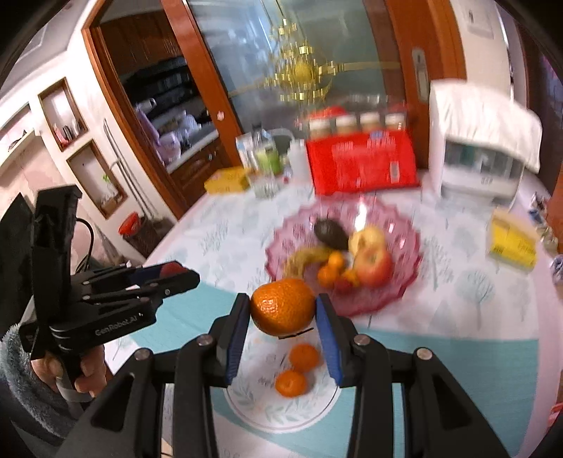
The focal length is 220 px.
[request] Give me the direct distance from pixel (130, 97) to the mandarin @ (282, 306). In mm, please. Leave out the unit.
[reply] 2277
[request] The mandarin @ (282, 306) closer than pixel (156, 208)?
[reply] Yep
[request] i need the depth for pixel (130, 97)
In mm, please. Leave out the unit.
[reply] 1266
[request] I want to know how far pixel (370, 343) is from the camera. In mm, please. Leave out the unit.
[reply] 75
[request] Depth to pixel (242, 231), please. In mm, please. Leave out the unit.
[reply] 572
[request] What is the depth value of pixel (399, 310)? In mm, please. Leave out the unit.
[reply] 308
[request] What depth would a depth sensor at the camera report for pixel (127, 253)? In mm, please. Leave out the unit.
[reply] 1467
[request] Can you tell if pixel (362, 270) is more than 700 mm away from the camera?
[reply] Nope
